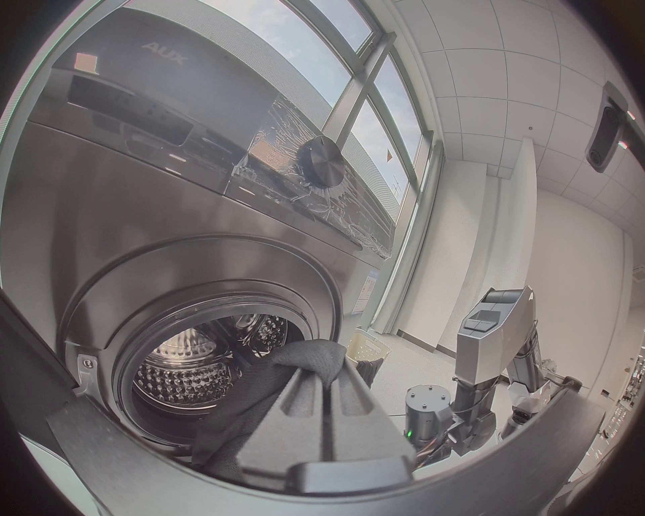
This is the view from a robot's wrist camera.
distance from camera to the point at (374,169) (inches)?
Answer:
54.6 inches.
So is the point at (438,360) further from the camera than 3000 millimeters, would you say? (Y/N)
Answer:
N.
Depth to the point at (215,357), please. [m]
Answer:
0.464 meters.
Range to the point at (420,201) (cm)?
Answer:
210.9 centimeters.
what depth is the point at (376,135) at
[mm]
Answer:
1275 millimeters.
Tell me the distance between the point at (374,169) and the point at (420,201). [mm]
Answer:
1132 millimeters.
